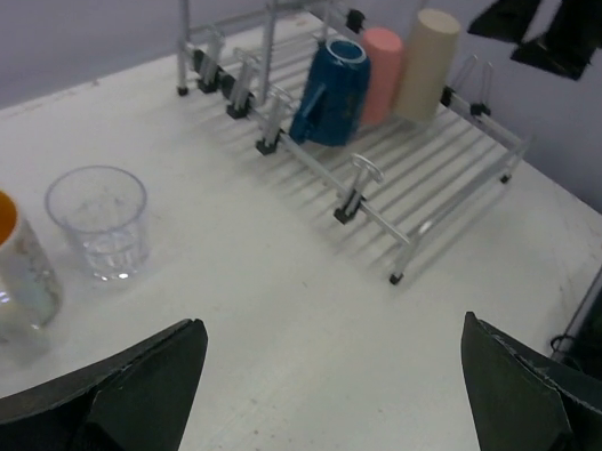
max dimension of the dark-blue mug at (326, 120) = 12.4 cm.
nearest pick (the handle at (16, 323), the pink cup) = The handle.
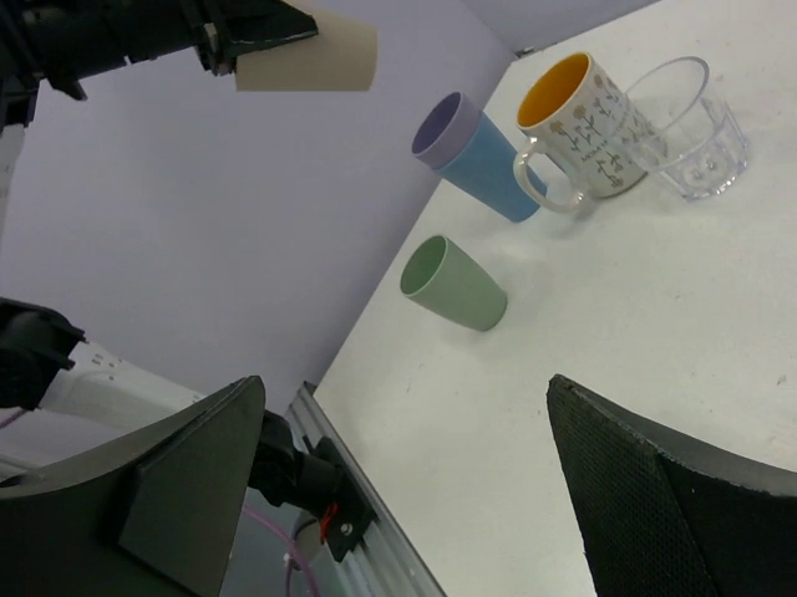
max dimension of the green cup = 11.8 cm.
